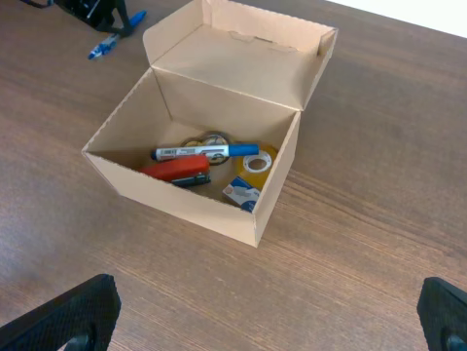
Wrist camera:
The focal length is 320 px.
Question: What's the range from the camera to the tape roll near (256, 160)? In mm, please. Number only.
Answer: 417

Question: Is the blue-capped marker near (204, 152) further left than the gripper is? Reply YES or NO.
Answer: YES

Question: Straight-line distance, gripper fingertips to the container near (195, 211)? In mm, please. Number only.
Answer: 260

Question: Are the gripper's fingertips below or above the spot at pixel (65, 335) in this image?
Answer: above

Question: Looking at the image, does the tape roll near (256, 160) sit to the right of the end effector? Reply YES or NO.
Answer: NO

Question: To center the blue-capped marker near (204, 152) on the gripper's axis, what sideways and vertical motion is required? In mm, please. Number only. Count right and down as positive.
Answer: [-85, 71]

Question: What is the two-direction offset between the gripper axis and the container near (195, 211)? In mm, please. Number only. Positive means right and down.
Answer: [-82, 107]

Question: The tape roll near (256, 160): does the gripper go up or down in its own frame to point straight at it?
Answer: down

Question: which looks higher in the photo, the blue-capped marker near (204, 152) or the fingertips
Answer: the blue-capped marker near (204, 152)

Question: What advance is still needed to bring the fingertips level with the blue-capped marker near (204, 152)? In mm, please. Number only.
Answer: 306

